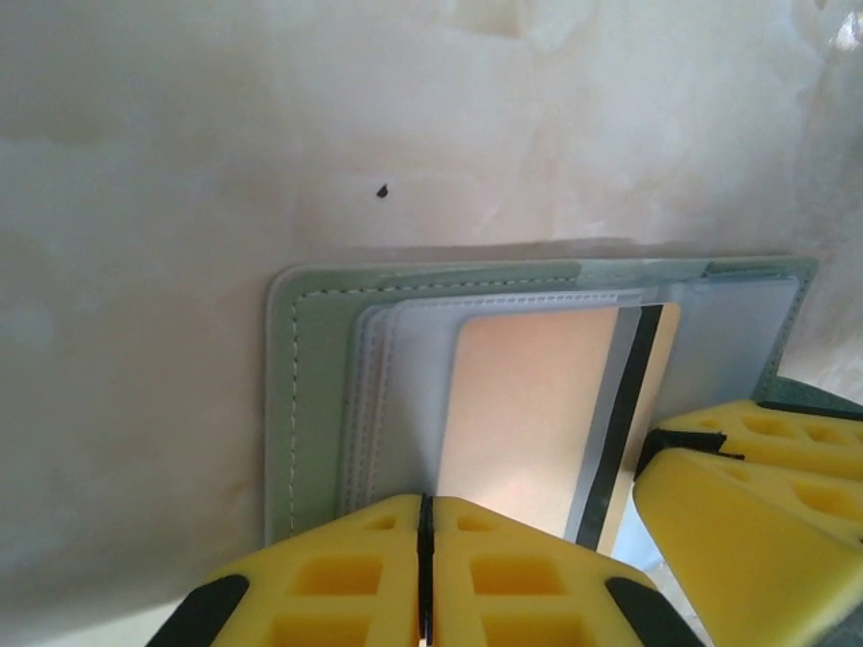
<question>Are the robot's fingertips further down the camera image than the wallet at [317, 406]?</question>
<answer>yes</answer>
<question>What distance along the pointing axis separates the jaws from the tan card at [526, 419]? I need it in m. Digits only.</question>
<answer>0.017</answer>
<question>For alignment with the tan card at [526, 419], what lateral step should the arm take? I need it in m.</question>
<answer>right by 0.019</answer>
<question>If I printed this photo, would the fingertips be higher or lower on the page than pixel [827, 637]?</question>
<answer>higher</answer>
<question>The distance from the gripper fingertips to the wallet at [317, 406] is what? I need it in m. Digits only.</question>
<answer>0.031</answer>
